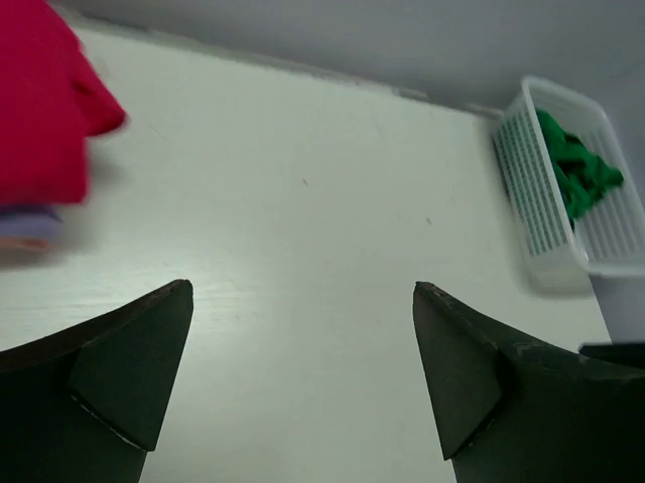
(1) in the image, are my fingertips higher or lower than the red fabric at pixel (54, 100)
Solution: lower
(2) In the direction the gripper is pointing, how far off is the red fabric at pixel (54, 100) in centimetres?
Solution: 17.2
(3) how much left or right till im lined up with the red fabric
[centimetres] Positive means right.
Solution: -18.0
